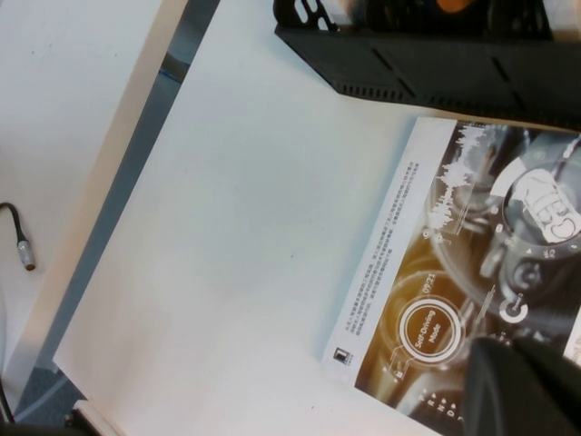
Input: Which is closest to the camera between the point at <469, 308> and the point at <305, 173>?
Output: That would be the point at <469, 308>.
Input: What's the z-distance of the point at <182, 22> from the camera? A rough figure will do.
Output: 28 in from the camera.
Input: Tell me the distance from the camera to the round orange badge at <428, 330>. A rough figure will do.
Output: 13 in.
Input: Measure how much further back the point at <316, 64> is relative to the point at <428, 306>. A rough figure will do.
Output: Approximately 2 in.
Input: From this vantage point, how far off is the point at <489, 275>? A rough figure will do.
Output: 13 in, roughly.
